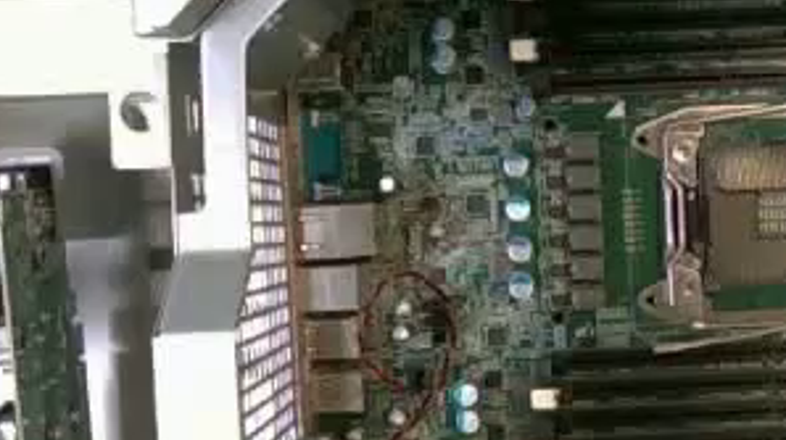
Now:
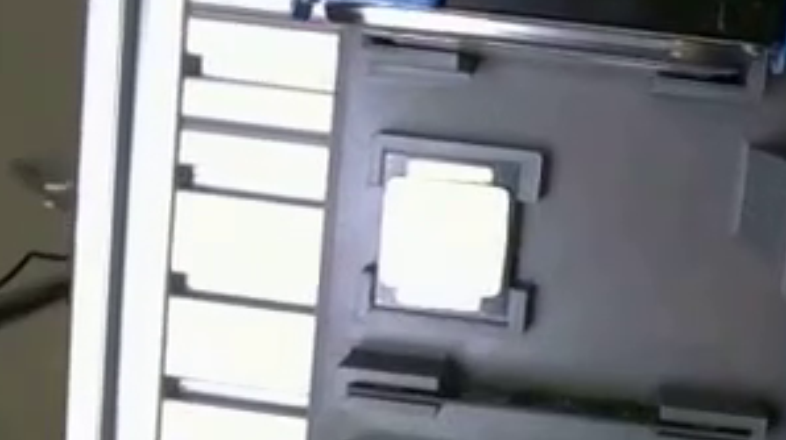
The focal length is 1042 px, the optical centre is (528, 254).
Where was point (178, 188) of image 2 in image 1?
out of view
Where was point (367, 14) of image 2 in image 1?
out of view
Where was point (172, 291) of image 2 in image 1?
out of view
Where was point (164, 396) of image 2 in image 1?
out of view
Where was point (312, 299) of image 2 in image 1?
out of view
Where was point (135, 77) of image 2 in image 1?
out of view
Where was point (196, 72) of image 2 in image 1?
out of view
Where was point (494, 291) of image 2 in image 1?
out of view
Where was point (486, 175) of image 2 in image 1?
out of view
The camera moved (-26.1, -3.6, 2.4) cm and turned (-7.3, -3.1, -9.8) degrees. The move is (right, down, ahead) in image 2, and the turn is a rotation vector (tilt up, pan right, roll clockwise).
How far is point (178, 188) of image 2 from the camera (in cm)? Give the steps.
In image 1: out of view, so can't triangulate
Estimated depth: about 37.8 cm
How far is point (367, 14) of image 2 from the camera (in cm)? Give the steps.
In image 1: out of view, so can't triangulate
Estimated depth: about 21.2 cm
